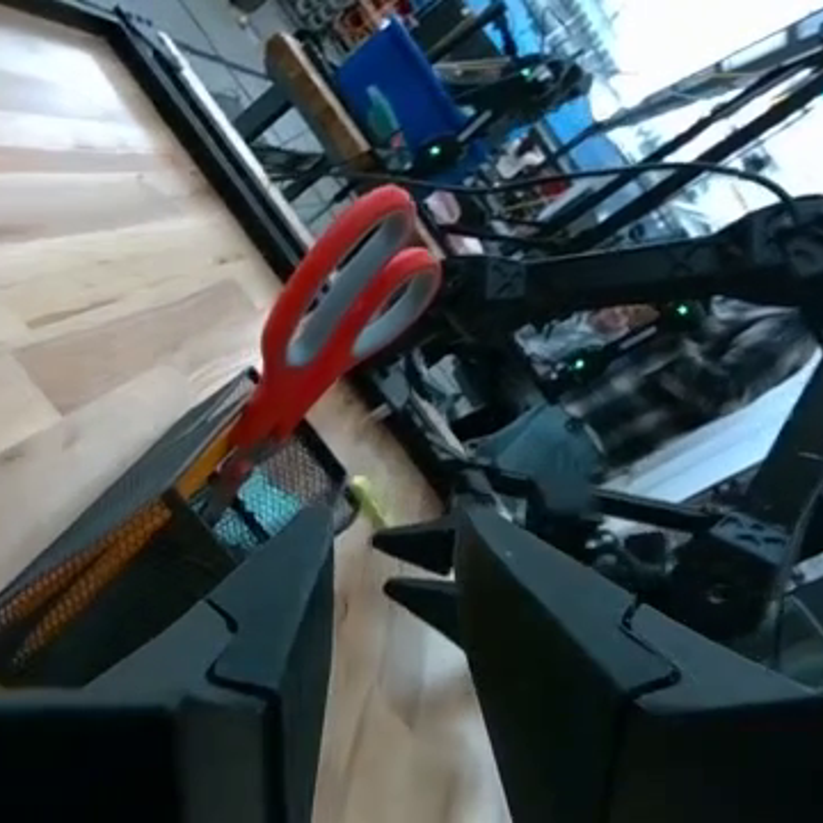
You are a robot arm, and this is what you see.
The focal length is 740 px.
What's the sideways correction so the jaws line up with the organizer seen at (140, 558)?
7.6 cm to the left.

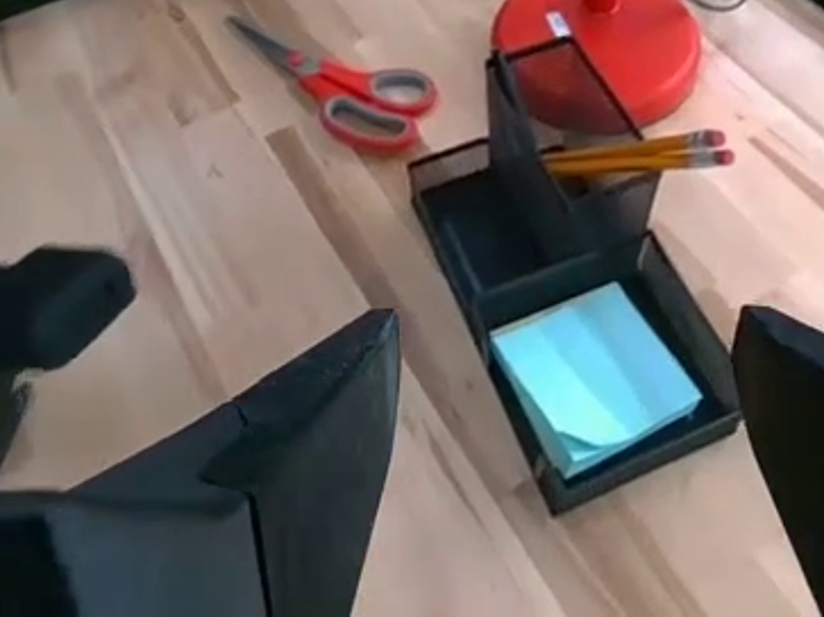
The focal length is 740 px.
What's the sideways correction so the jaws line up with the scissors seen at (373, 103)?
10.1 cm to the left.

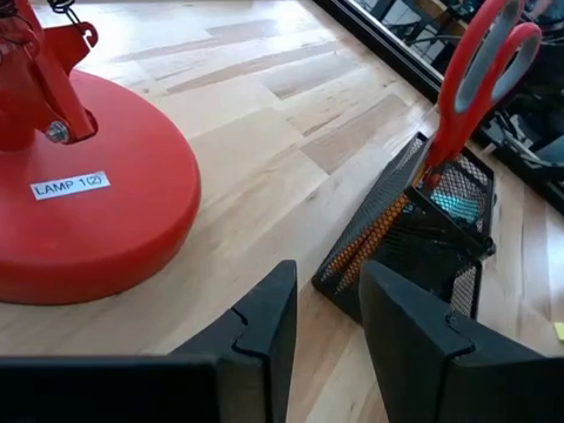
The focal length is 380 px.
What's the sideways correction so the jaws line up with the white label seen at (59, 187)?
12.5 cm to the left.

